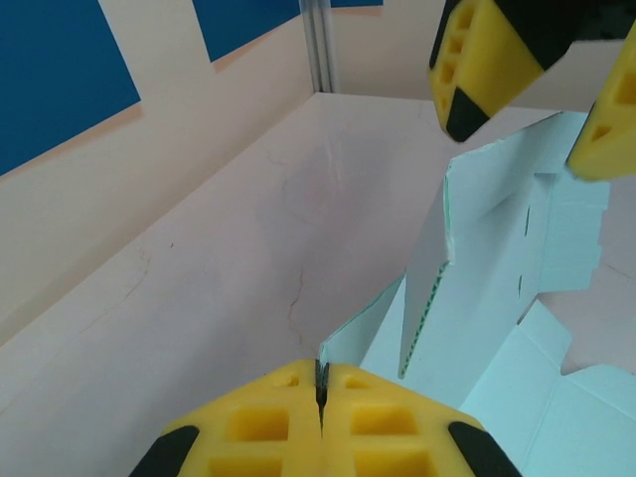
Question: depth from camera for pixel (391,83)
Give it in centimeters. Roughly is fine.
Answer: 73 cm

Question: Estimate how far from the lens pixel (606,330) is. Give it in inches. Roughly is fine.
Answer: 11 in

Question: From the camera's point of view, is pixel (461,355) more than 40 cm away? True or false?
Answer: False

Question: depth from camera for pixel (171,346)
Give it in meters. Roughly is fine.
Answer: 0.33 m

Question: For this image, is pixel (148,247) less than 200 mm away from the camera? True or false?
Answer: False

